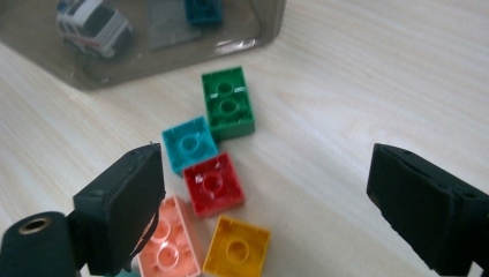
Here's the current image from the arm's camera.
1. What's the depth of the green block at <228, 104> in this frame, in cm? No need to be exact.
Close to 18 cm.
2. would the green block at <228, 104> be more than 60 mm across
No.
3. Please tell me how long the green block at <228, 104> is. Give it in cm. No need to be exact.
Approximately 5 cm.
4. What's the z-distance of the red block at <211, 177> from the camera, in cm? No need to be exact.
Close to 16 cm.
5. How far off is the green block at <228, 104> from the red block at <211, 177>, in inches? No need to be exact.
Straight line: 2 in.
